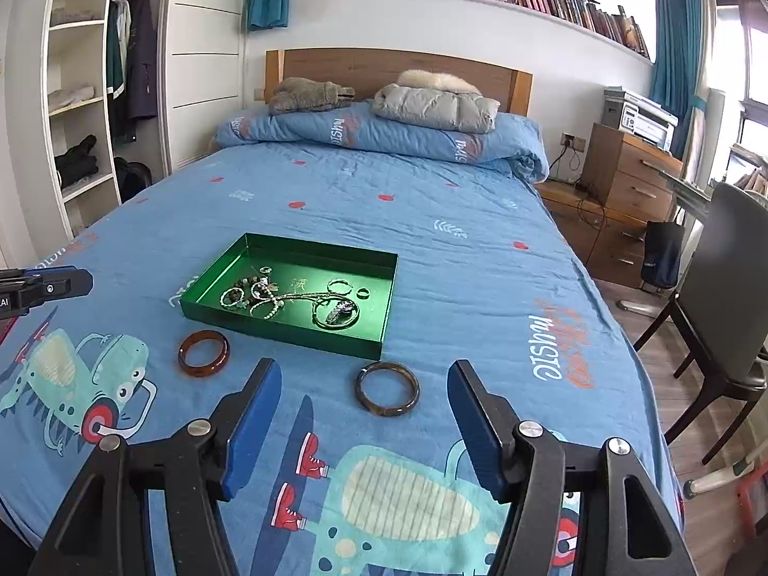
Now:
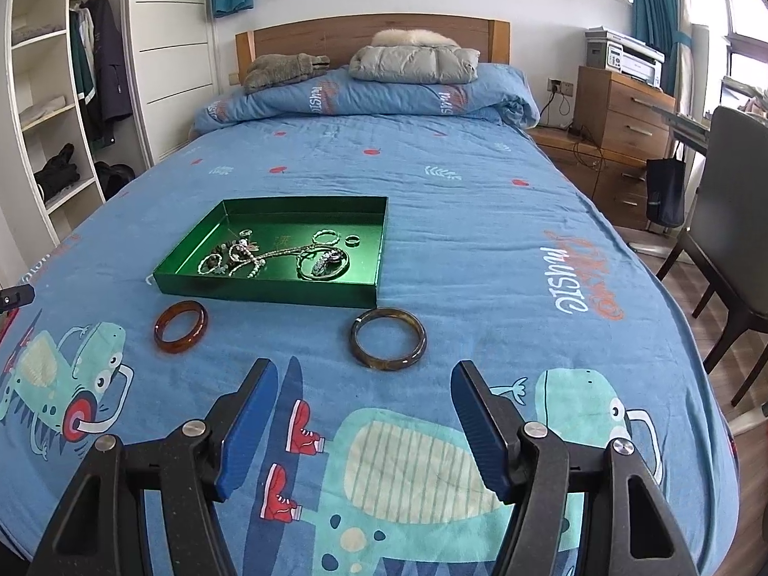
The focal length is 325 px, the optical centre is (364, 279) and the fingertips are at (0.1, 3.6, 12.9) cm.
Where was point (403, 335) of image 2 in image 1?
[401, 387]
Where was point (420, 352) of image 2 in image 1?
[413, 403]
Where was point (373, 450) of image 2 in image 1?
[367, 479]
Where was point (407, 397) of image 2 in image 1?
[399, 440]
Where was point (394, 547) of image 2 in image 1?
[378, 556]
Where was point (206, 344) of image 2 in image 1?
[227, 374]
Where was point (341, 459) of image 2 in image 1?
[340, 484]
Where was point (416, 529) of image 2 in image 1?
[396, 544]
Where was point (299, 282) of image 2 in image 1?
[313, 328]
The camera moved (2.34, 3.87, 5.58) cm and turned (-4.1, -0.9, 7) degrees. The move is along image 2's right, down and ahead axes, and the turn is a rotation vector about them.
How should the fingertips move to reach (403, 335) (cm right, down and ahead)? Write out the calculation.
Same point in image 1: (401, 387)
Lens distortion: too large to triangulate
Estimated depth ≈ 32.1 cm
Right of the camera ≈ 4.0 cm
Down from the camera ≈ 5.6 cm
From the fingertips = (right, down, depth) - fingertips = (4.0, 5.6, 32.1) - (0.1, 3.6, 12.9) = (3.9, 2.0, 19.2) cm
Between the fingers? no
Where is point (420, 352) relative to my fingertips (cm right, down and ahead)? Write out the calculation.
Same point in image 1: (413, 403)
Lens distortion: too large to triangulate
Estimated depth ≈ 29.6 cm
Right of the camera ≈ 5.3 cm
Down from the camera ≈ 6.9 cm
From the fingertips = (right, down, depth) - fingertips = (5.3, 6.9, 29.6) - (0.1, 3.6, 12.9) = (5.2, 3.3, 16.7) cm
Between the fingers? no
